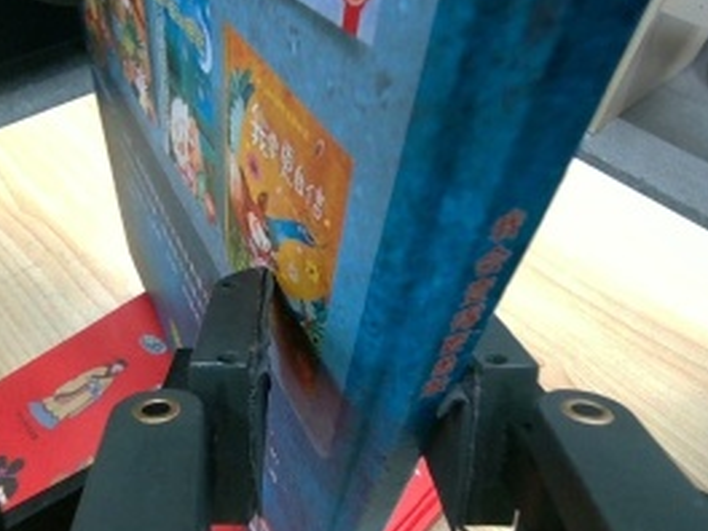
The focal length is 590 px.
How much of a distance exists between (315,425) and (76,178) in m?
0.36

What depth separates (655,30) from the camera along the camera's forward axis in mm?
1432

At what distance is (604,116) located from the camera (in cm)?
155.1

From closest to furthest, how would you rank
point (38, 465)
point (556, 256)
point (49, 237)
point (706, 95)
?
1. point (38, 465)
2. point (49, 237)
3. point (556, 256)
4. point (706, 95)

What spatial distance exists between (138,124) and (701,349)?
33.2cm

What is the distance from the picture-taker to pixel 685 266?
1.321 ft

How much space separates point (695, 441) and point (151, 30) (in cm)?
32.0

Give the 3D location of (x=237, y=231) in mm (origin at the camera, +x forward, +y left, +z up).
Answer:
(118, 24, 7)

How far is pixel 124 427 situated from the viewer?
0.06 meters

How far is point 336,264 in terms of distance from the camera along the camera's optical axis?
0.247 feet

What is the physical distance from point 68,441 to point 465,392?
0.22 m

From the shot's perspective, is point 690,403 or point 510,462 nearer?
point 510,462

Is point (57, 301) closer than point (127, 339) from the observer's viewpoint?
No

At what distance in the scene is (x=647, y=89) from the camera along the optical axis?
1.69m

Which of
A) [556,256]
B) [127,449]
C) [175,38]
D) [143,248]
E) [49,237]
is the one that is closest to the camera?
[127,449]

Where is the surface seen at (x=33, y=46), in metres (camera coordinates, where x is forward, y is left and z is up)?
(1.375, 0.798, 0.546)

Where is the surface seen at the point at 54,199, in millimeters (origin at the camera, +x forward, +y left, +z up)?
(373, 202, 45)

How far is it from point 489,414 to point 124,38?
0.535 feet

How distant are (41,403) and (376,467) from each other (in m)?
0.22

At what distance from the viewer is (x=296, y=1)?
0.220 ft

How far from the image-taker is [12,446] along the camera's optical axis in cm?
23.1

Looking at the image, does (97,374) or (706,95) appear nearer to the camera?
(97,374)

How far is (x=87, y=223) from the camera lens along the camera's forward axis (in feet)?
1.19
